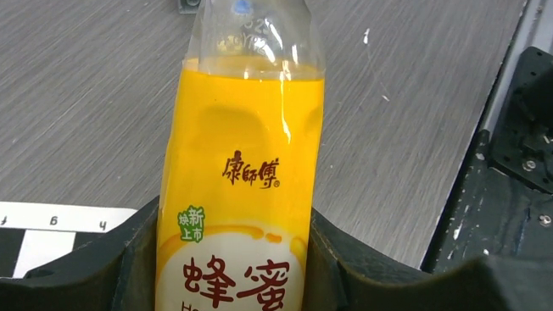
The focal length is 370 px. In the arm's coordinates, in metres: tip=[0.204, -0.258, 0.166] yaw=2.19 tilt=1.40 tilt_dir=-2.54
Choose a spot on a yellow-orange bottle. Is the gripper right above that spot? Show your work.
Yellow-orange bottle: at (244, 194)
Spot straight below the gripper: (227, 206)
Error right in the image ≈ -0.001 m
Error up in the image ≈ -0.022 m (measured parallel to the ground, though from here the point appears above the landing spot)
Image right, in the arm's axes = (cos(yaw), sin(yaw)) = (cos(2.19), sin(2.19)) = (-0.580, 0.814)
Image up, in the arm's axes = (-sin(yaw), cos(yaw)) = (-0.814, -0.580)
Move = error right × image right + error up × image up = -0.001 × (-0.580, 0.814) + (-0.022) × (-0.814, -0.580) = (0.018, 0.012) m
Target = tip + move = (0.204, -0.258) + (0.018, 0.012) = (0.222, -0.246) m
Length of the move = √(0.018² + 0.012²) = 0.022 m
Lined up (within 0.02 m)? 0.022 ≥ 0.02, so no
